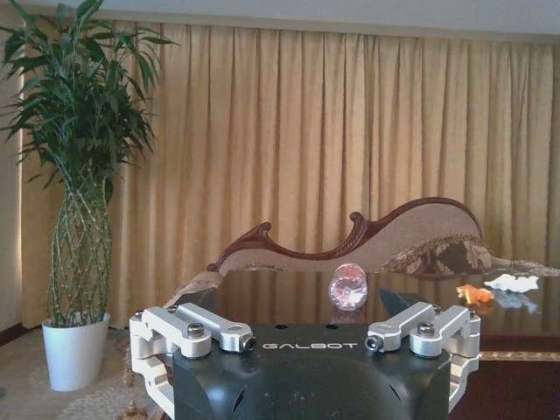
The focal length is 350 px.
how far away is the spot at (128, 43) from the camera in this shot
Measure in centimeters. 198.7 cm
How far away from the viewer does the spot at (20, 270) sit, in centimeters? 251.2 cm
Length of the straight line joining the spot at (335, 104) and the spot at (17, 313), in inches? 111.3 in
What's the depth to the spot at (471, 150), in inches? 107.5 in
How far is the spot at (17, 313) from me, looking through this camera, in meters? 2.500 m
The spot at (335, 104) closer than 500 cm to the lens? yes
